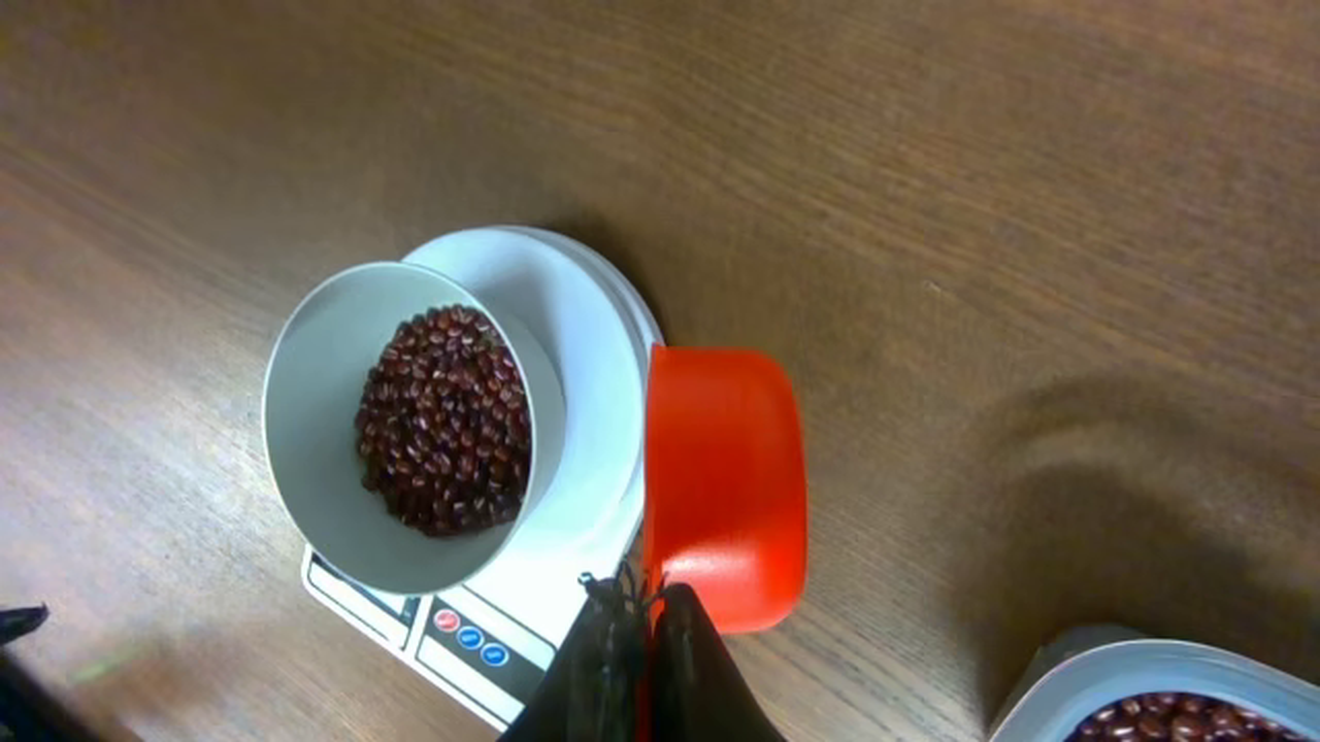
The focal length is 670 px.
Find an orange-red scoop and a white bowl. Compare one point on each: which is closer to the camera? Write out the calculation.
Orange-red scoop: pixel (727, 466), depth ≈ 10.8 cm
White bowl: pixel (341, 326), depth ≈ 26.5 cm
Compare the depths: 10.8 < 26.5
Closer: orange-red scoop
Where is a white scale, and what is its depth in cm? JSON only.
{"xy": [475, 635], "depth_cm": 31.1}
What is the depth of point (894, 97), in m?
0.258
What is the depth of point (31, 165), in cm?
42.5
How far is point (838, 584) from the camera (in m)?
0.275
